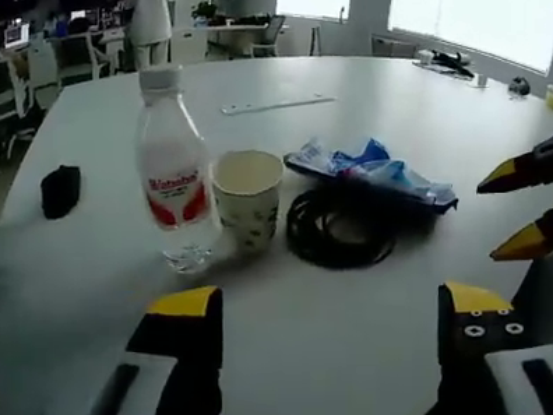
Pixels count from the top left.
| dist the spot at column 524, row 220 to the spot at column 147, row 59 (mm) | 2939 |
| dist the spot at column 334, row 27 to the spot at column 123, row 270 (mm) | 3872 |
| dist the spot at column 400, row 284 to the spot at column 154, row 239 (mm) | 251 |
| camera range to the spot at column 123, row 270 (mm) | 260 |
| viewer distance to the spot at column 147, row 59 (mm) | 2346 |
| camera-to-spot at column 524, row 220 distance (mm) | 312 |
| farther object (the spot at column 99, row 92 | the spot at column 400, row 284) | spot at column 99, row 92 |
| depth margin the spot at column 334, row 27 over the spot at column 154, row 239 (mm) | 2914 |
